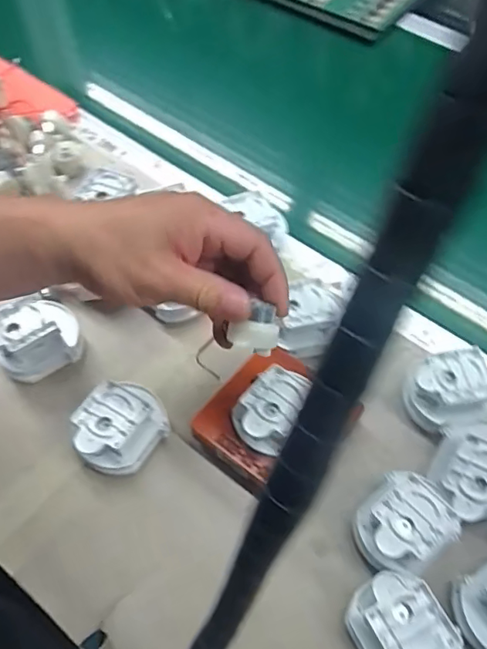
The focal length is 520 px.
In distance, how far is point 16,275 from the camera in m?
0.305

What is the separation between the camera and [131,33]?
1.118 metres

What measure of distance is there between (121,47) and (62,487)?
1042 mm

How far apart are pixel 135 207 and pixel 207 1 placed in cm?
81.4

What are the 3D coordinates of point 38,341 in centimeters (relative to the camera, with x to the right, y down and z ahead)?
(-16.3, 1.6, 41.8)

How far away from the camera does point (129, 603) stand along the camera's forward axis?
1.115 ft

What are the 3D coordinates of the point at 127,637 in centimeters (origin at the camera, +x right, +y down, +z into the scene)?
(-7.8, 21.0, 32.3)

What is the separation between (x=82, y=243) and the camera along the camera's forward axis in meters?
0.297

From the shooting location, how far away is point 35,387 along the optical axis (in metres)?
0.433

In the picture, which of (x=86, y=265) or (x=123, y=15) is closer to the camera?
(x=86, y=265)

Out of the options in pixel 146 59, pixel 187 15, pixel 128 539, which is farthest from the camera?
pixel 146 59

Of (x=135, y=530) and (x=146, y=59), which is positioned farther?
(x=146, y=59)

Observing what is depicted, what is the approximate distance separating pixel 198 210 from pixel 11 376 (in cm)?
23.7

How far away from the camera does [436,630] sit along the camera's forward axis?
11.52 inches

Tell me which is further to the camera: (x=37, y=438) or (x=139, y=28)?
(x=139, y=28)

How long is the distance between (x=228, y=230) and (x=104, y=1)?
0.983 metres

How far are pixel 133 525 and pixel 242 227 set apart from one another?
0.231 metres

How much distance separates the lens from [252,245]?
1.025 feet

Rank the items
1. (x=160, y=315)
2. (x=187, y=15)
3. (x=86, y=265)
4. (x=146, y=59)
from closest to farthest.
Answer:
1. (x=86, y=265)
2. (x=160, y=315)
3. (x=187, y=15)
4. (x=146, y=59)

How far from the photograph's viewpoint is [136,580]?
35.0 centimetres

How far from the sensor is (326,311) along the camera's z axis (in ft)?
1.408

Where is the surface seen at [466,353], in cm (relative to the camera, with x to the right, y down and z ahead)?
(17.1, 2.5, 40.1)

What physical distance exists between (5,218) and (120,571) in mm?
245
